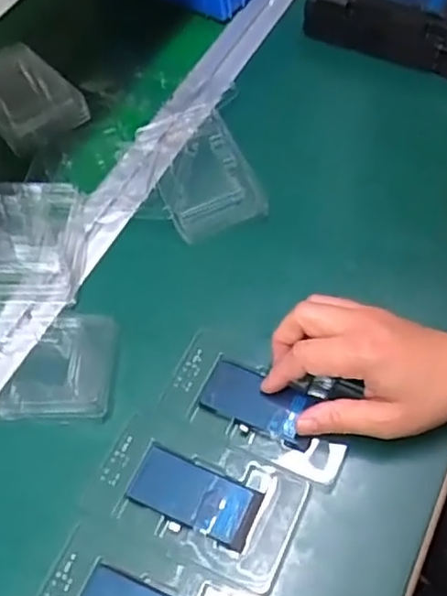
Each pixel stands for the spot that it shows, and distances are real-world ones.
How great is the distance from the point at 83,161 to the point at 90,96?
0.075 meters

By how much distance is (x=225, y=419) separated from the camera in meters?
0.426

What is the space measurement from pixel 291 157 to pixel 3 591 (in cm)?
38.2

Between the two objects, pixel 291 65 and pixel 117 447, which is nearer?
pixel 117 447

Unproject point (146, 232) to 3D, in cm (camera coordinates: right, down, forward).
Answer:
(-6.0, -5.1, 50.9)

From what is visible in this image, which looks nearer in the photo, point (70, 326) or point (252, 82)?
point (70, 326)

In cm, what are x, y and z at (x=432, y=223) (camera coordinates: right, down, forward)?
(17.7, -6.3, 53.6)

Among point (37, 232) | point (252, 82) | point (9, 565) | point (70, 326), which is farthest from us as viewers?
point (252, 82)

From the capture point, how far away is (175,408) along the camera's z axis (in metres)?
0.430

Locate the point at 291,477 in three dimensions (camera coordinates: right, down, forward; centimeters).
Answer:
(4.3, 11.3, 40.1)

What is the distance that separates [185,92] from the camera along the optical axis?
1.956 feet

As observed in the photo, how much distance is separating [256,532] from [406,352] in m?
0.141

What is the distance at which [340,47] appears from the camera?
0.629 m

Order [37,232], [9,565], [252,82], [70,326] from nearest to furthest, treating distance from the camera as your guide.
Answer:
[9,565]
[70,326]
[37,232]
[252,82]

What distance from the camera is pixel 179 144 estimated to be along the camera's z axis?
56.3cm

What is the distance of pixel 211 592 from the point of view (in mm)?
371

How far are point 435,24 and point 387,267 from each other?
0.775 feet

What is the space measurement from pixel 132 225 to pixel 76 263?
5.7 centimetres

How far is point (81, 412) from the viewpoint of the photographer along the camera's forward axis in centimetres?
42.8

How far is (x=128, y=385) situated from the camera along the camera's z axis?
1.449 ft

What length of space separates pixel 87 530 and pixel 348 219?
1.014 ft

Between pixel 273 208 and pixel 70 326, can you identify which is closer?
pixel 70 326

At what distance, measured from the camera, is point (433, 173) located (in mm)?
559
